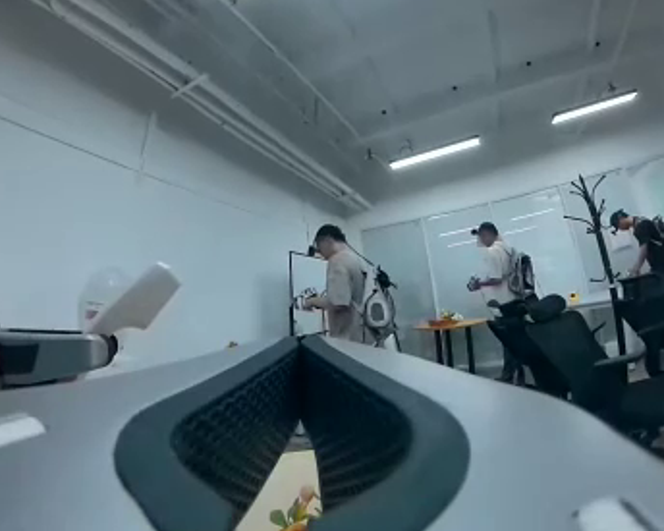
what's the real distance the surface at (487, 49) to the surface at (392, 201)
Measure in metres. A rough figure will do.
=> Between the surface at (487, 49) and the surface at (392, 201), the distance is 2.79 metres.
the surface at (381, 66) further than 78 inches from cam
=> Yes
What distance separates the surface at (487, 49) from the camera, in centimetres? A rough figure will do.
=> In this image, the depth of the surface at (487, 49) is roughly 267 centimetres.
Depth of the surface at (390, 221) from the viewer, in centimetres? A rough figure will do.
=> The depth of the surface at (390, 221) is 492 centimetres.
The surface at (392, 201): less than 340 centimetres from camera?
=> No
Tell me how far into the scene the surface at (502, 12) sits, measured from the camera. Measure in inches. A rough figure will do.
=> The surface at (502, 12) is at a depth of 84 inches.
